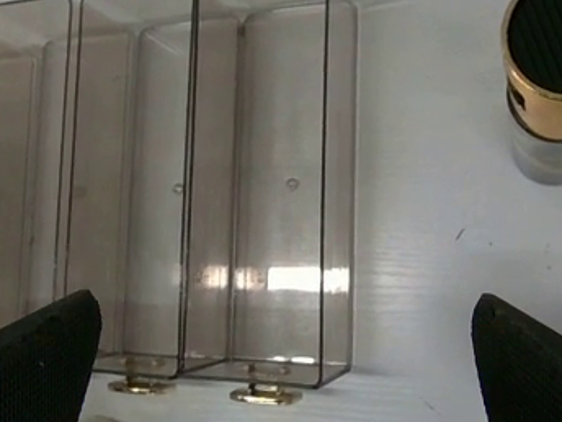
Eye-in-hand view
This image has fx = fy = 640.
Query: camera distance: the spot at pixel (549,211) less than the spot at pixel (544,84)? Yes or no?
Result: No
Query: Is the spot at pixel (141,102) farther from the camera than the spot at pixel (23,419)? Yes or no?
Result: Yes
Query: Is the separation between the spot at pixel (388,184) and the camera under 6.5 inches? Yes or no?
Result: No
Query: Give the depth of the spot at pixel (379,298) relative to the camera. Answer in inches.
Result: 14.5 inches
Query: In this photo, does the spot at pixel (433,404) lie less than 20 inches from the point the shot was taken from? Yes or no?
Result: Yes
